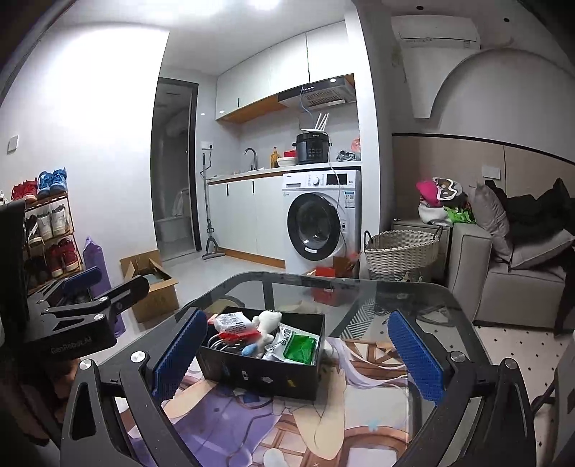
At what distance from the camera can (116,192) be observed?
1.077 metres

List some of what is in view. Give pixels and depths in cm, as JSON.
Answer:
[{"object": "red-edged packet", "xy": [234, 325], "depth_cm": 28.4}, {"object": "black box", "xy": [264, 372], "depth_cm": 24.3}]

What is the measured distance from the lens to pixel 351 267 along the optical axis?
141.9cm

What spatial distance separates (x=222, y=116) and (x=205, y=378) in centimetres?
269.1

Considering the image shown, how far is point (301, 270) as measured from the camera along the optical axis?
170.7 cm

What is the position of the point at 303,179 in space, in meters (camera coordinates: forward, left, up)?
(1.526, -0.037, 0.504)

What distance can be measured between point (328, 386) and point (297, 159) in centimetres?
165.2

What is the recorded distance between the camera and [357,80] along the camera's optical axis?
1.129m

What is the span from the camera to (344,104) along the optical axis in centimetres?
174.7

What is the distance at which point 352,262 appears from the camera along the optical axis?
4.657ft

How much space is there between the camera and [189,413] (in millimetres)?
205

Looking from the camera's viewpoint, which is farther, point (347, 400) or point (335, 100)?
point (335, 100)

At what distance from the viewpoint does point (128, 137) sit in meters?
1.043

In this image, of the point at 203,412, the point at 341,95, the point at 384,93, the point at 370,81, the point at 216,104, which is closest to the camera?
the point at 203,412

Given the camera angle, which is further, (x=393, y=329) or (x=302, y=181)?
(x=302, y=181)

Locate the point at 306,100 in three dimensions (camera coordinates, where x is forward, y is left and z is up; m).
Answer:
(1.742, -0.072, 1.405)

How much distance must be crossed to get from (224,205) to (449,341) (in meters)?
2.268

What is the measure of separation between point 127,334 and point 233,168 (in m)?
2.228
